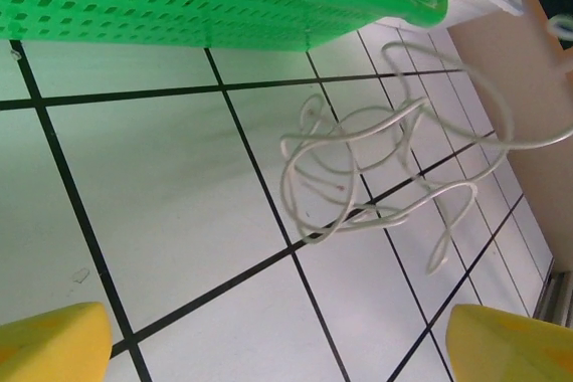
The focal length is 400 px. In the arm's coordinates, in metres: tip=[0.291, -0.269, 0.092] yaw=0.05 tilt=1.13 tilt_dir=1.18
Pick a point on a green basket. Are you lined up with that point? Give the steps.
Green basket: pixel (238, 1)
Spot straight below the gripper: (127, 349)
Gap right in the image ≈ -0.006 m, after correcting for the viewing angle (in raw pixels, the point is right of the landing spot)
Gap up in the image ≈ 0.126 m
Image right, in the arm's axes = (cos(yaw), sin(yaw)) = (cos(0.05), sin(0.05)) = (0.999, 0.050)
Image up, in the arm's axes = (-sin(yaw), cos(yaw)) = (-0.050, 0.999)
Move = gap right × image right + gap up × image up = -0.006 × (0.999, 0.050) + 0.126 × (-0.050, 0.999) = (-0.012, 0.126) m
Goal = tip + move = (0.291, -0.269) + (-0.012, 0.126) = (0.279, -0.143) m
Distance to move = √((-0.012)² + 0.126²) = 0.127 m
Lined up (within 0.02 m)? 0.127 ≥ 0.02, so no
